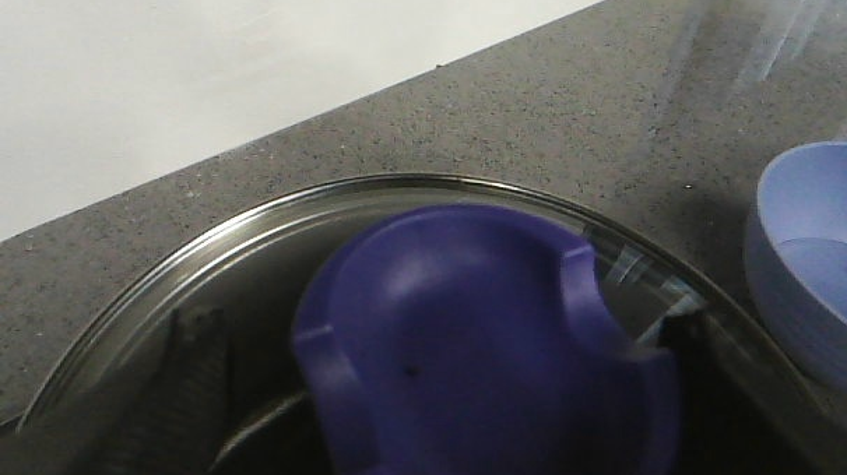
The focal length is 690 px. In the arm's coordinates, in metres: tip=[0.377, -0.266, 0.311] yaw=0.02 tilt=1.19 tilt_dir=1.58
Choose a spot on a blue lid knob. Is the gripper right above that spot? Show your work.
Blue lid knob: pixel (482, 376)
Where the gripper would land: (445, 361)
Error right in the picture ~ 0.006 m
Error up in the picture ~ -0.002 m
Picture right, in the arm's axes = (cos(yaw), sin(yaw)) = (cos(0.02), sin(0.02)) = (1.000, 0.020)
Picture up, in the arm's axes = (-sin(yaw), cos(yaw)) = (-0.020, 1.000)
Move = error right * picture right + error up * picture up = 0.006 * (1.000, 0.020) + (-0.002) * (-0.020, 1.000) = (0.006, -0.002) m
Target = tip + move = (0.377, -0.266) + (0.006, -0.002) = (0.383, -0.268) m
Length of the move = sqrt(0.006**2 + (-0.002)**2) = 0.006 m
Lined up (within 0.02 m)? 0.006 < 0.02, so yes
